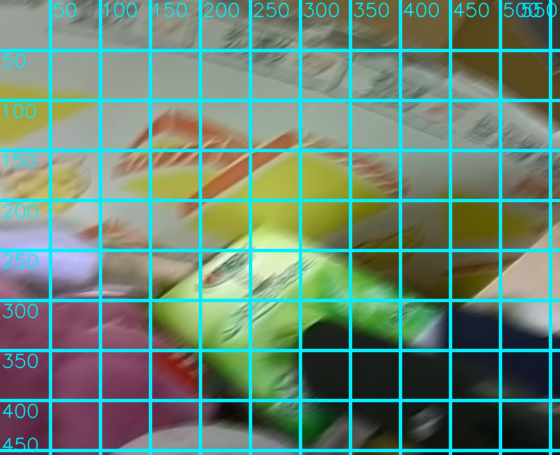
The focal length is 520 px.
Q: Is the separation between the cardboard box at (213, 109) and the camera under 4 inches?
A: no
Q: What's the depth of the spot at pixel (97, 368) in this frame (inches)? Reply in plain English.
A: Along the camera's viewing axis, the spot at pixel (97, 368) is 4.8 inches out.
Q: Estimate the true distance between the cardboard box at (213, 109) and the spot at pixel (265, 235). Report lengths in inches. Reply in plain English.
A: As the crow flies, the cardboard box at (213, 109) to the spot at pixel (265, 235) is 1.9 inches.
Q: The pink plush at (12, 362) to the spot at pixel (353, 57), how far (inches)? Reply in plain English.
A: The 3D distance between the pink plush at (12, 362) and the spot at pixel (353, 57) comes to 4.7 inches.
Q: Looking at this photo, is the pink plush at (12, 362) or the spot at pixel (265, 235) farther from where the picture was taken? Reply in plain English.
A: Comparing the spot at pixel (265, 235) and the pink plush at (12, 362), the more distant object is the spot at pixel (265, 235).
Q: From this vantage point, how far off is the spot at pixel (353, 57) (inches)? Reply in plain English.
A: Along the camera's viewing axis, the spot at pixel (353, 57) is 5.2 inches out.
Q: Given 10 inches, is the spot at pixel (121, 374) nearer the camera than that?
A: yes
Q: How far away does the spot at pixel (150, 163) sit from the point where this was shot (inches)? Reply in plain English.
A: Measured from the camera, the spot at pixel (150, 163) is 6.2 inches away.
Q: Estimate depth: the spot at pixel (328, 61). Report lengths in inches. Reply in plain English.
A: The spot at pixel (328, 61) sits 5.2 inches from the camera.
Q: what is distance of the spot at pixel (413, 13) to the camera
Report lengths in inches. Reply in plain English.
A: In this image, the depth of the spot at pixel (413, 13) is roughly 10.7 inches.
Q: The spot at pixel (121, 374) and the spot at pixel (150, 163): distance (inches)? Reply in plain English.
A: The 3D distance between the spot at pixel (121, 374) and the spot at pixel (150, 163) comes to 2.7 inches.
